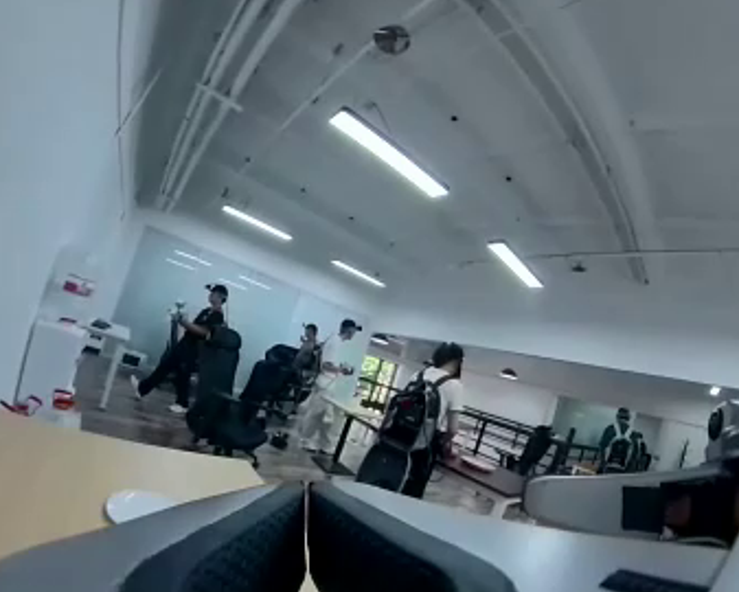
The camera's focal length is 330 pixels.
Prompt: Please report the distance between the lens and the surface at (x=378, y=18). In m, please.
Response: 2.04 meters or so.

Prompt: If I'm looking through this camera, how far away is the surface at (x=104, y=231) (m)?
Response: Looks like 2.42 meters.

Prompt: Seen from the camera, which is farther off, the surface at (x=356, y=242) or the surface at (x=444, y=137)?
Response: My answer is the surface at (x=356, y=242).

Prompt: Range to the surface at (x=525, y=371) (m)?
Response: The surface at (x=525, y=371) sits about 5.20 meters away.

Prompt: Estimate how far from the lens the surface at (x=389, y=77) is. In m, please.
Response: Maybe 2.64 meters.

